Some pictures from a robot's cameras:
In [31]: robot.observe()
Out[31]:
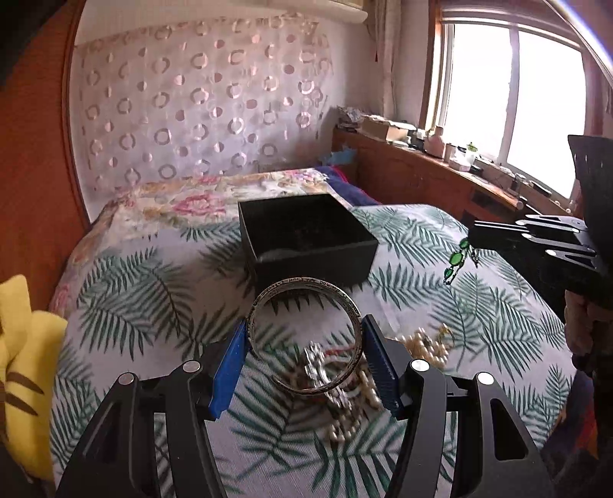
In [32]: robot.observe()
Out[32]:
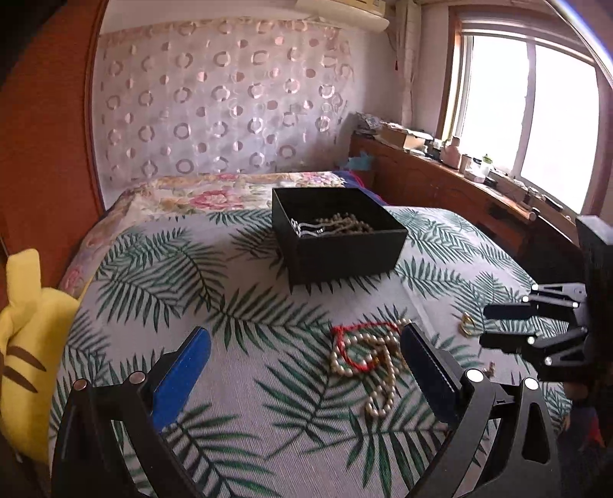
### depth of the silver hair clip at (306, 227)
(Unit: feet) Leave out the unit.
0.9

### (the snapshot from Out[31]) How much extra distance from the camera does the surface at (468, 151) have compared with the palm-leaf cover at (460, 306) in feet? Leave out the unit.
3.3

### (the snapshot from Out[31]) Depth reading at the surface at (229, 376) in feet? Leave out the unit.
0.3

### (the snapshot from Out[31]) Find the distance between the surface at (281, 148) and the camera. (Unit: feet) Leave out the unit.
6.5

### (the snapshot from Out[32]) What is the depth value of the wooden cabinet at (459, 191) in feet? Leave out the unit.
3.9

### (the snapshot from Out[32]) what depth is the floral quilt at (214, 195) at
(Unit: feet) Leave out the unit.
3.5

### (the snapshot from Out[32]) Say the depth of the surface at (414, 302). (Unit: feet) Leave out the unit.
0.8

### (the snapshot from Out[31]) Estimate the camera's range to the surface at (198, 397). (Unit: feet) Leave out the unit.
0.2

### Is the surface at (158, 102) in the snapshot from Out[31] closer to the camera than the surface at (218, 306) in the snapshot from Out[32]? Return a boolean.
False

